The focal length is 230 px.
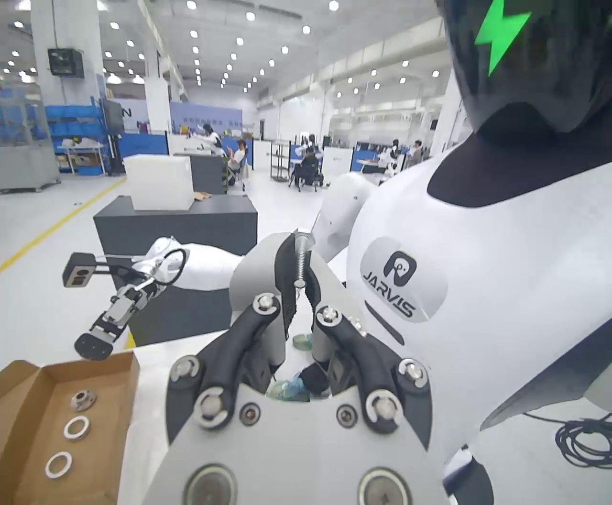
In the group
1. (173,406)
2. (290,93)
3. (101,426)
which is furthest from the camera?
(290,93)

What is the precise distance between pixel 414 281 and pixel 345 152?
286.12 inches

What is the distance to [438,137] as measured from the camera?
4.865m

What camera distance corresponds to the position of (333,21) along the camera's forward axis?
4.894m

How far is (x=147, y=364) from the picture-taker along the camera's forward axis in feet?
2.018

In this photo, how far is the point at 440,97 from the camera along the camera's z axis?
540.2cm

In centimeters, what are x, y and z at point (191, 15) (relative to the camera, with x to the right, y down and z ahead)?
(-249.7, -564.5, 490.0)

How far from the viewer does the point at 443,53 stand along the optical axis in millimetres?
4626

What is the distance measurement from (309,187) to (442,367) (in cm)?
629.4

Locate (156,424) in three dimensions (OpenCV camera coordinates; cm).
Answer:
(-32.2, 38.3, 49.0)

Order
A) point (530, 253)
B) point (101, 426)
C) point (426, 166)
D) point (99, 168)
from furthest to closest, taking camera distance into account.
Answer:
point (99, 168)
point (101, 426)
point (426, 166)
point (530, 253)

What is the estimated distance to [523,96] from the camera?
175mm

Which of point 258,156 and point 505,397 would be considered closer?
point 505,397

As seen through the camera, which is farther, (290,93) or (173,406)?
(290,93)

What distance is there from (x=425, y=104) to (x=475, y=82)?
7306 millimetres

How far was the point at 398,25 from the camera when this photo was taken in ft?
15.054

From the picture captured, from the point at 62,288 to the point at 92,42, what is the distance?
4.898 meters

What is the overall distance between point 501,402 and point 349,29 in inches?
296.00

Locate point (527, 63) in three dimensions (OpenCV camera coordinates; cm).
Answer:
(17.9, -15.0, 15.4)

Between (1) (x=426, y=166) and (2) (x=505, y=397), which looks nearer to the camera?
(2) (x=505, y=397)

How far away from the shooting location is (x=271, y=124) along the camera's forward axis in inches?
262.64

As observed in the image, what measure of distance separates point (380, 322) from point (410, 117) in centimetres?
739.1

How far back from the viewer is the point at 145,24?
4.701 metres
